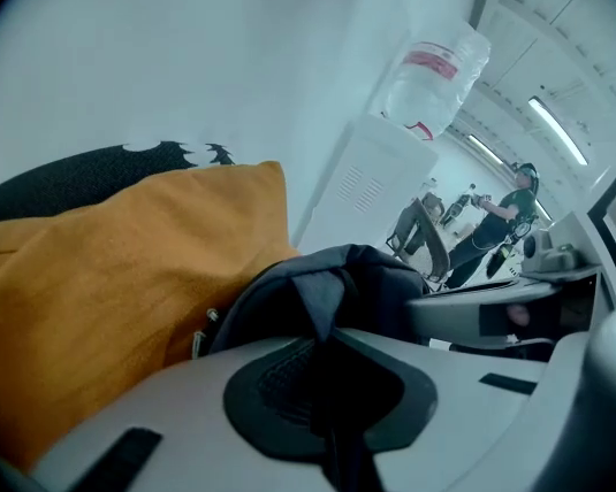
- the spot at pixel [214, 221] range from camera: 0.129 meters.
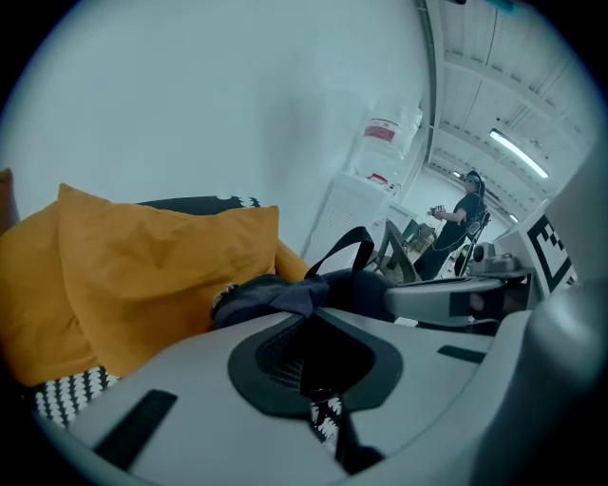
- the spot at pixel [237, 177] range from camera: 0.424 meters.
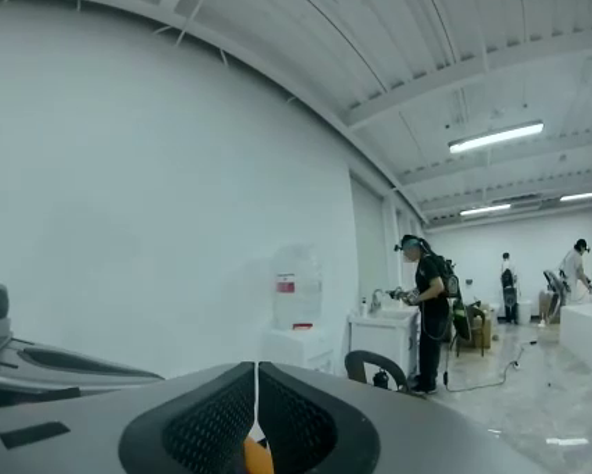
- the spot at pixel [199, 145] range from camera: 1.061 meters.
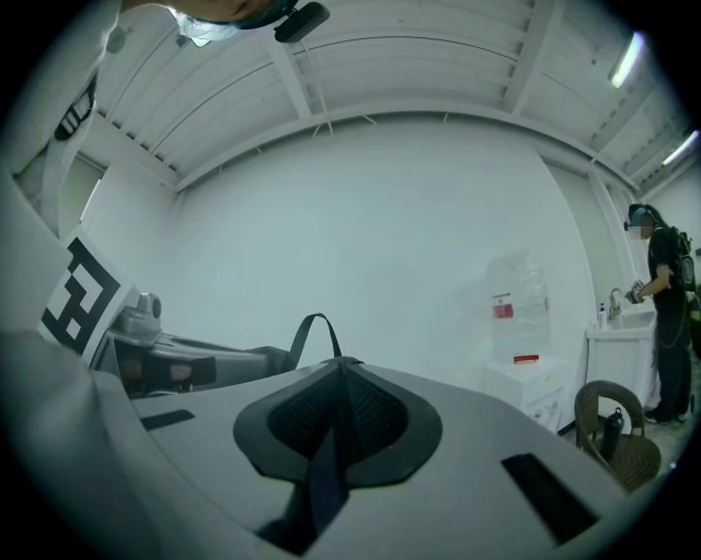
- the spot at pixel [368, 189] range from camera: 0.997 meters.
